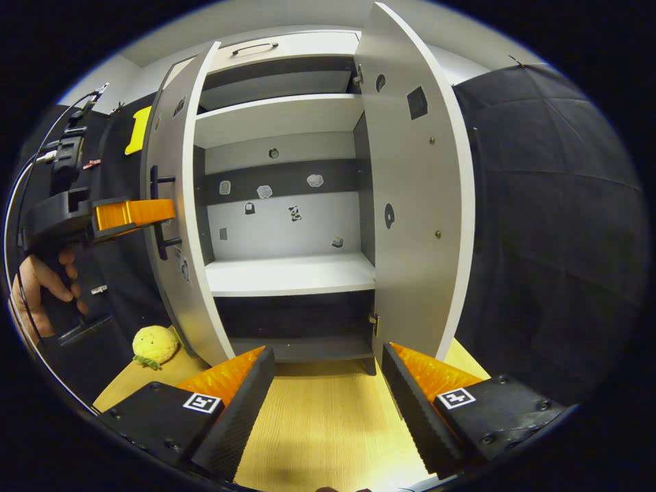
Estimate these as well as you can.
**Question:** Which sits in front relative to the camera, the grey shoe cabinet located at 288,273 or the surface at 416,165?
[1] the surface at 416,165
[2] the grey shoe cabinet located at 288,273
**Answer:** 1

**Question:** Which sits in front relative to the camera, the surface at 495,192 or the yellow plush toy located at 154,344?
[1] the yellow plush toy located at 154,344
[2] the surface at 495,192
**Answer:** 1

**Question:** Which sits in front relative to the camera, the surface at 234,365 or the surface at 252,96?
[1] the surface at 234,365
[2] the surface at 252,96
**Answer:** 1

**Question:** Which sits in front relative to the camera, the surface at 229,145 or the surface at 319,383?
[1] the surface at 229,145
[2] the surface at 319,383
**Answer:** 2

